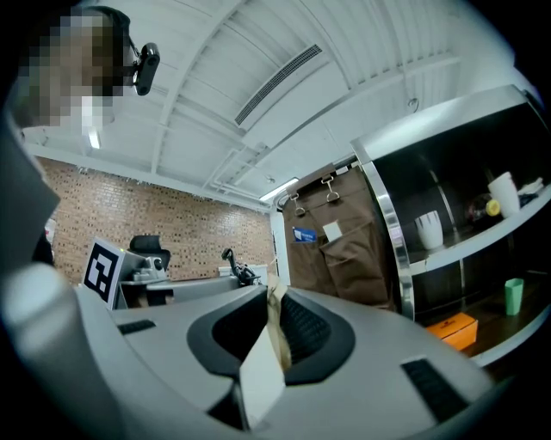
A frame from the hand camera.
For this image, determine the depth of point (233, 210). Use feet.
11.0 feet
For this image, determine the depth of point (185, 235). Use feet.
7.7 feet
For this image, determine the depth of point (304, 139). Use feet.
6.8 feet
For this image, determine the depth of point (323, 259). Use feet.
0.9 feet
For this image, determine the depth of point (285, 161). Use feet.
8.4 feet
For this image, determine the depth of point (247, 129). Use feet.
5.2 feet
What is the distance between the camera and point (175, 251), in feet?
7.0 feet
Find the distance between point (285, 161) and point (185, 235). Use feet.
8.5 feet
